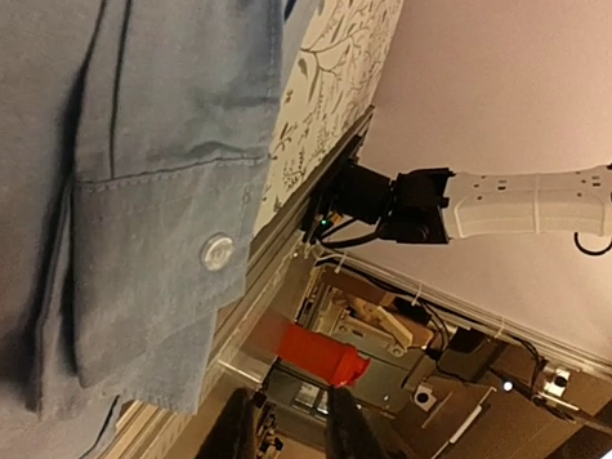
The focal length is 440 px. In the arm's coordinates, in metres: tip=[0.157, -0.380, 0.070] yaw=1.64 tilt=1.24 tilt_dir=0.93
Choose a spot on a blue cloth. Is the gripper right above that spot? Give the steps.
Blue cloth: pixel (90, 49)
Where the gripper would land: (119, 315)
Offset right in the image ≈ 0.040 m (measured parallel to the ground, though from here the point appears left of the landing spot)
Offset up in the image ≈ 0.052 m
Image right, in the arm's axes = (cos(yaw), sin(yaw)) = (cos(1.64), sin(1.64)) = (-0.069, 0.998)
Image up, in the arm's axes = (-sin(yaw), cos(yaw)) = (-0.998, -0.069)
Move = offset right * image right + offset up * image up = 0.040 * (-0.069, 0.998) + 0.052 * (-0.998, -0.069) = (-0.055, 0.036) m
New position = tip + move = (0.157, -0.380) + (-0.055, 0.036) = (0.102, -0.344) m
Distance to move = sqrt((-0.055)^2 + 0.036^2) = 0.066 m
Lined up (within 0.02 m)? 0.066 >= 0.02, so no
